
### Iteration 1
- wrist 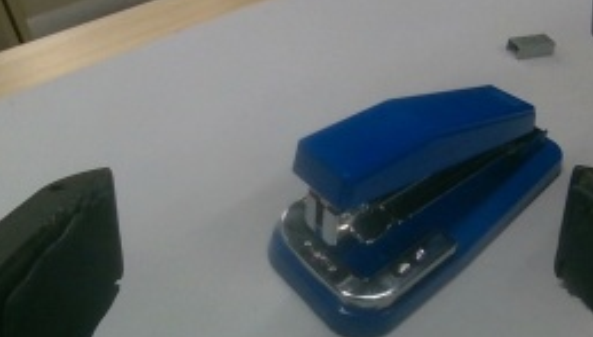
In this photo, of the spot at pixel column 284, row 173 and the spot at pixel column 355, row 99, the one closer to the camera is the spot at pixel column 284, row 173.
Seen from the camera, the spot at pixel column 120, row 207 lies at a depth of 21cm.
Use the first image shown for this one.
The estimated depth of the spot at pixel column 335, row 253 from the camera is 17cm.

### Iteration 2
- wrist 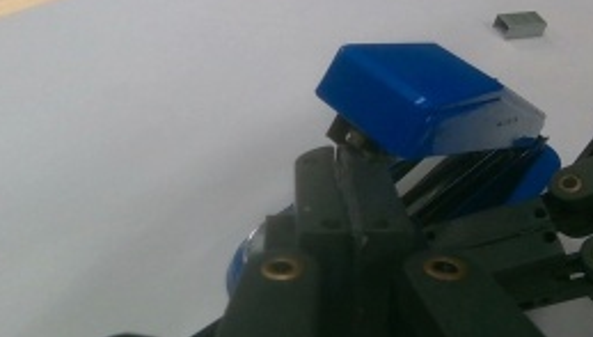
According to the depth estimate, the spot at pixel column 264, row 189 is 19cm from the camera.
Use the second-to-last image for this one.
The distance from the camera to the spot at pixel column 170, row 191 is 22cm.

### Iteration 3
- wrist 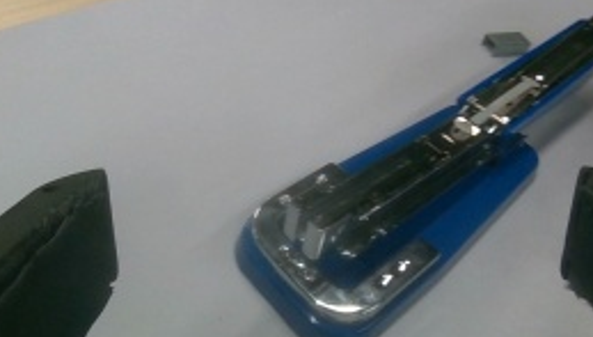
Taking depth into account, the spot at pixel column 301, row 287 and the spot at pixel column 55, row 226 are 9cm apart.

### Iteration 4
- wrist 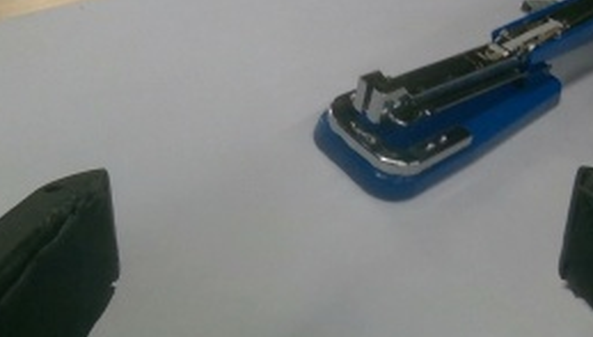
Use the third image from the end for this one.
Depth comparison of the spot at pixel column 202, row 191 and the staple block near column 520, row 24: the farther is the staple block near column 520, row 24.
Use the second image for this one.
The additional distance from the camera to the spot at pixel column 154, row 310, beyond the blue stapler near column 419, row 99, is 6cm.
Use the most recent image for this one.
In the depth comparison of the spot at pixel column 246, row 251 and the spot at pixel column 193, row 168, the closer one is the spot at pixel column 246, row 251.
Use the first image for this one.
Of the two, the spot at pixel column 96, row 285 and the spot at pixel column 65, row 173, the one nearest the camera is the spot at pixel column 96, row 285.
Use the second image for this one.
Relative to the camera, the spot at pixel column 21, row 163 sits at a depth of 18cm.
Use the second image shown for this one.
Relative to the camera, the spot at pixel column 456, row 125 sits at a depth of 10cm.
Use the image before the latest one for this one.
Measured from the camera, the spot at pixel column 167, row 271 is 17cm away.
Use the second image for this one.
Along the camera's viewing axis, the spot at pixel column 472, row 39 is 26cm out.
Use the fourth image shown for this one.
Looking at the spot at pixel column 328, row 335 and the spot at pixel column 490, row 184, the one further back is the spot at pixel column 490, row 184.
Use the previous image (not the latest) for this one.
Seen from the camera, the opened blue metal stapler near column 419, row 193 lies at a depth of 17cm.
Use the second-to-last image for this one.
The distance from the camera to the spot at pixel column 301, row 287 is 15cm.
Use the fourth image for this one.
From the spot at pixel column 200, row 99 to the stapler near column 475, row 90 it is 13cm.
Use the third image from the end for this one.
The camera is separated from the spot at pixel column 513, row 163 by 18cm.
